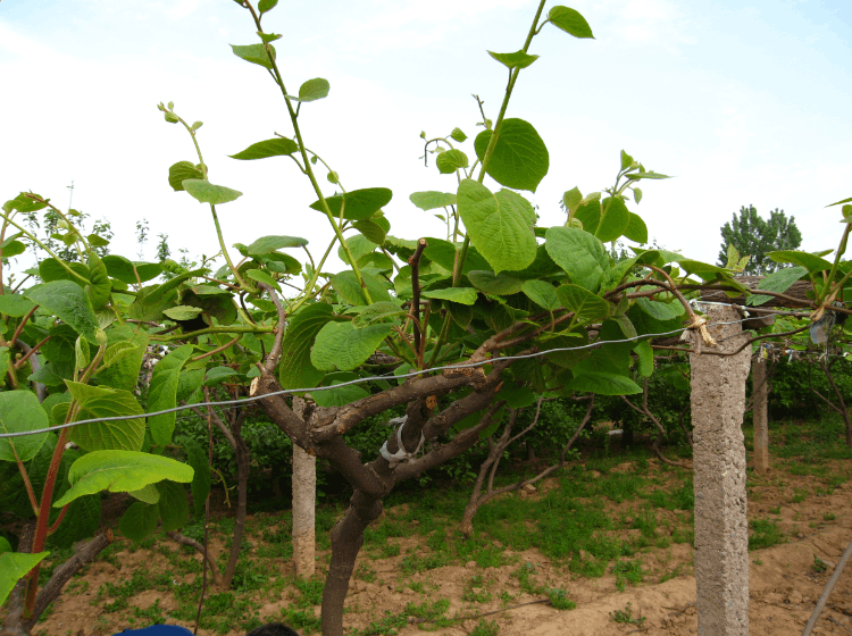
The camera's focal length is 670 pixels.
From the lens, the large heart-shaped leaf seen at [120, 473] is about 762 millimeters away.
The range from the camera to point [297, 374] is 872 millimeters.
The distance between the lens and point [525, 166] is 860 millimeters.
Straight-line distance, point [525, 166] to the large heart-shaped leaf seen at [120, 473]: 611 millimeters.
